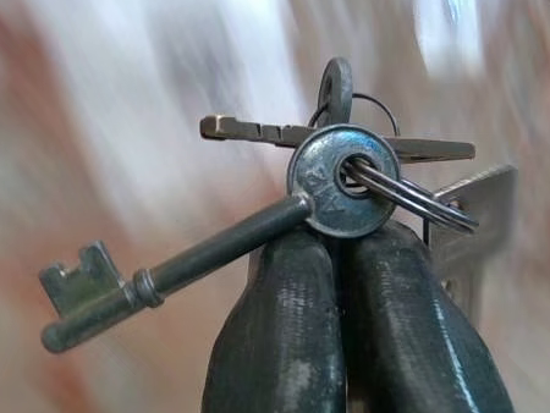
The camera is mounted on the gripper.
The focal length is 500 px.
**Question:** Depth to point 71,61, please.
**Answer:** Maybe 15.2 centimetres.

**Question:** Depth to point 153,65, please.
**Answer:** Maybe 17.1 centimetres.

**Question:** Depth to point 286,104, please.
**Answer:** Maybe 21.9 centimetres.

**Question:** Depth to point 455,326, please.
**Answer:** Maybe 6.3 centimetres.

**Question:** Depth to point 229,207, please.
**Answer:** Maybe 20.5 centimetres.

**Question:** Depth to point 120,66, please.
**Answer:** Maybe 16.3 centimetres.

